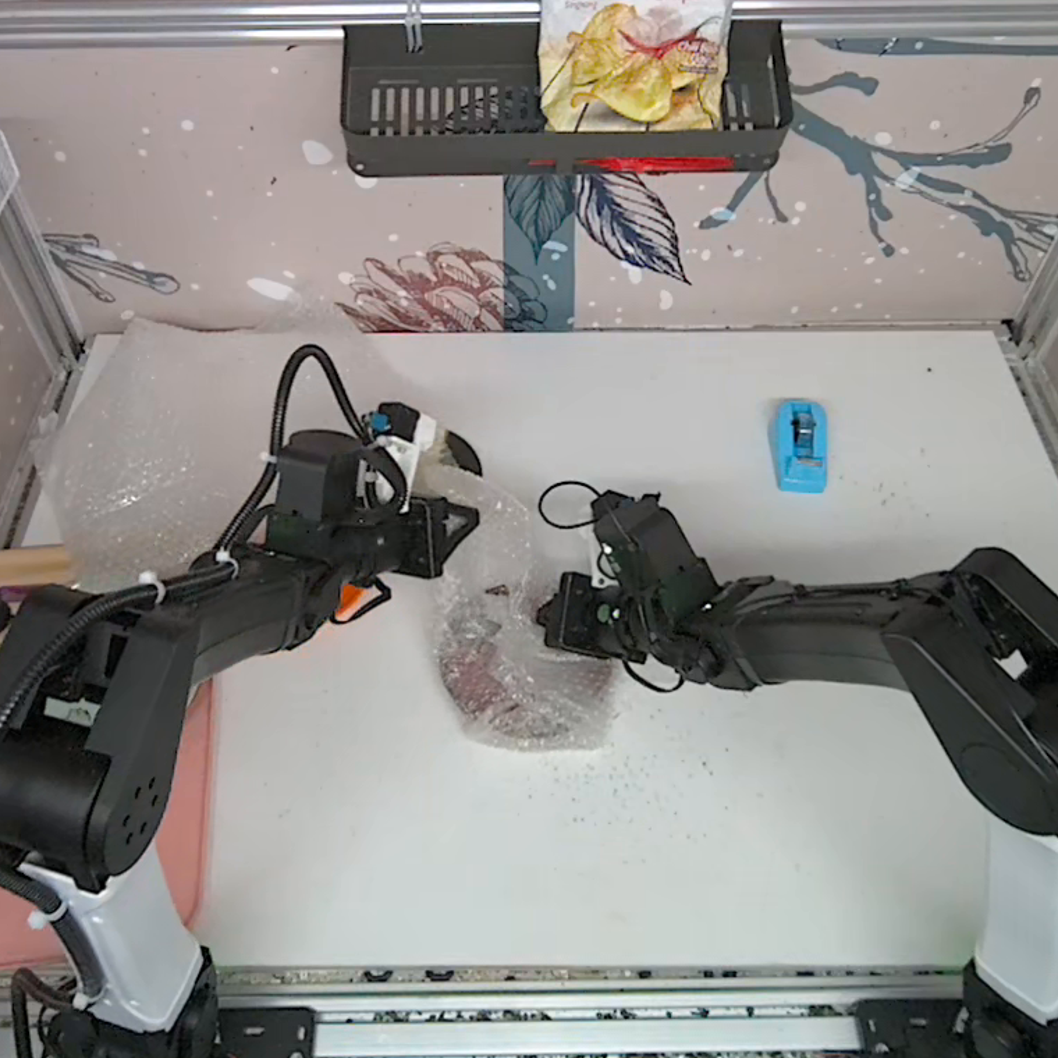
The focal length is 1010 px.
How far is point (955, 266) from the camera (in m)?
1.21
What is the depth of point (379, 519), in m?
0.84
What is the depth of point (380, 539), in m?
0.83
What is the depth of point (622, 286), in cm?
122.6
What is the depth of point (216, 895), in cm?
83.3
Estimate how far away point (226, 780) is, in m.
0.89
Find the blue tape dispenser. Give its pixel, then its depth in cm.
(803, 437), 108.1 cm
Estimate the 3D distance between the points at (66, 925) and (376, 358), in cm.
75.8
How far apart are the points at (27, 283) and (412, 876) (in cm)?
79.0
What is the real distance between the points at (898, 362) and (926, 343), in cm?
5.5
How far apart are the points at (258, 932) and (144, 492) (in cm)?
42.4
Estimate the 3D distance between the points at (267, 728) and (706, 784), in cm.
39.5
